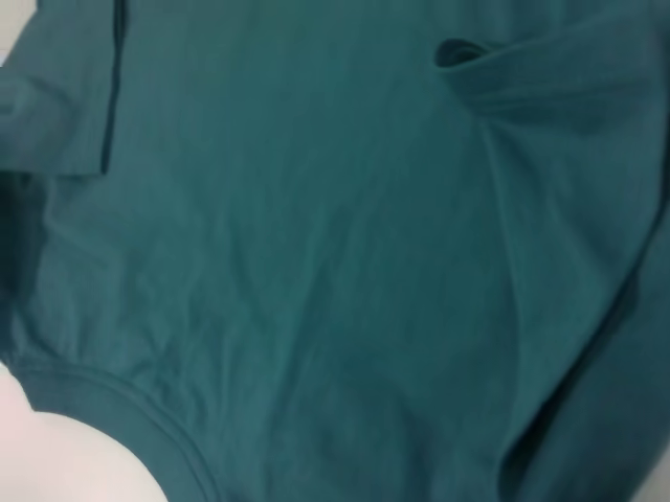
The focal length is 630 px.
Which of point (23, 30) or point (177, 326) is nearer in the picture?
point (177, 326)

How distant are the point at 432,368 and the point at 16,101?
1.186 feet

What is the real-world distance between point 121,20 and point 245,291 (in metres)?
0.222

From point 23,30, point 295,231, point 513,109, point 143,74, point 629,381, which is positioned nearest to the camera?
point 629,381

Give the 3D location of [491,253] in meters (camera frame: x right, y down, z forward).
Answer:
(0.054, 0.000, 0.228)

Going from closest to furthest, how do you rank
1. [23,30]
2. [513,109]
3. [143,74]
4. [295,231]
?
[513,109] → [295,231] → [143,74] → [23,30]

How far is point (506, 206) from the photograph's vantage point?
0.741 ft

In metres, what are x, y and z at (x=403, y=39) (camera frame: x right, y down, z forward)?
(0.027, -0.091, 0.271)

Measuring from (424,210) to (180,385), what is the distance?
5.83 inches

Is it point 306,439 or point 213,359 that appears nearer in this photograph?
point 306,439

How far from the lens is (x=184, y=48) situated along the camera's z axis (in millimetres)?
361

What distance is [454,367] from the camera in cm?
22.7

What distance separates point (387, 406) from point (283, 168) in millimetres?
122

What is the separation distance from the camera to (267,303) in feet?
0.927

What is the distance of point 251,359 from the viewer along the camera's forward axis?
28.1cm

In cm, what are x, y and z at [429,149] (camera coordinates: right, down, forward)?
(3.5, -4.1, 25.0)

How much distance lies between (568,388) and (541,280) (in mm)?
36

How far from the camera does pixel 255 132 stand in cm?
31.3

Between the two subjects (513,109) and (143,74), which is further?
(143,74)

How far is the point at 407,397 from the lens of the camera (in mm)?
235

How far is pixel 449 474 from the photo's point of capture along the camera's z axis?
0.728ft

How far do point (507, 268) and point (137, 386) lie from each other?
19.9 cm

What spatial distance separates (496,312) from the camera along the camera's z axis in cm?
22.4
